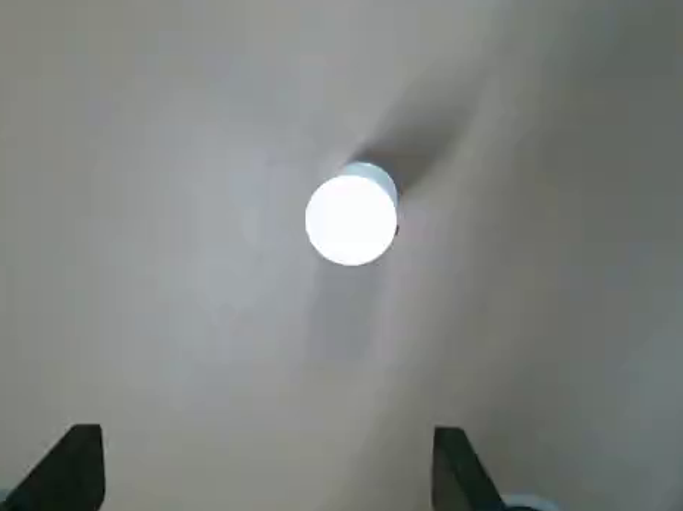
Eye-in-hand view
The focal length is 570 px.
depth reading for the point at (x=196, y=163) (cm) = 55.4
distance camera to the point at (x=528, y=56) (cm) = 50.7
the point at (x=166, y=13) range from camera (cm) = 52.5
the point at (x=91, y=338) depth from viewpoint (cm) = 60.9
the point at (x=579, y=354) z distance from camera (cm) = 56.3
Distance (the point at (x=91, y=338), the point at (x=528, y=56)) (cm) = 52.2
measured depth of the point at (x=215, y=237) (cm) = 57.0
depth reading for the point at (x=453, y=350) (cm) = 57.4
